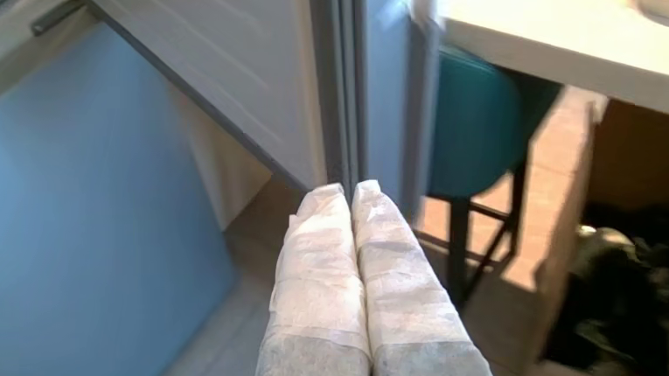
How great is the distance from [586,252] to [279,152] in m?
0.882

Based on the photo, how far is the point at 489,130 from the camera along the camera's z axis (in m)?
0.735

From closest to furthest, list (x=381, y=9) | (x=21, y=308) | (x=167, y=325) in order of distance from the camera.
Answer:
1. (x=381, y=9)
2. (x=21, y=308)
3. (x=167, y=325)

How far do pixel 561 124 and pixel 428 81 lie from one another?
141.6cm

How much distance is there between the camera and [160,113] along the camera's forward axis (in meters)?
0.955

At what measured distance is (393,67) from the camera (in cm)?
39.2

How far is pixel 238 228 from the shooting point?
1501mm

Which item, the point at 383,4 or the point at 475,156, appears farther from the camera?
the point at 475,156

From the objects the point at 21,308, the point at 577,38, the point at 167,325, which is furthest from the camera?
the point at 167,325

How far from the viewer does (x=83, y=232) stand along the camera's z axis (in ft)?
2.948

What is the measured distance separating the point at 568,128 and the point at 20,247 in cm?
147.7

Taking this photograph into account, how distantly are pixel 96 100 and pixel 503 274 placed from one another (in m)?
1.003

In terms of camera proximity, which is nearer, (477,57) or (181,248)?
(477,57)

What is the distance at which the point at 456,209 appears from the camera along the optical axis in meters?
0.932

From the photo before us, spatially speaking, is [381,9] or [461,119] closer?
[381,9]

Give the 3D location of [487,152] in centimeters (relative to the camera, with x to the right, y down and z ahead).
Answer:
(20.4, -4.6, 77.7)

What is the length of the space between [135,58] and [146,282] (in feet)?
1.458

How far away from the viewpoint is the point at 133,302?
1062 millimetres

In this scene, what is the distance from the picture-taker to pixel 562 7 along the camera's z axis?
62.1cm

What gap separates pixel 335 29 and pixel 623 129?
102.1 centimetres

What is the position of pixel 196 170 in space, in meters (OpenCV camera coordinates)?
(-0.270, -0.034, 1.087)

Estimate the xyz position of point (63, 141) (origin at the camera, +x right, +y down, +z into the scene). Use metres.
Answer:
(-0.397, -0.068, 0.808)

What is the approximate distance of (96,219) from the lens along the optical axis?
911mm
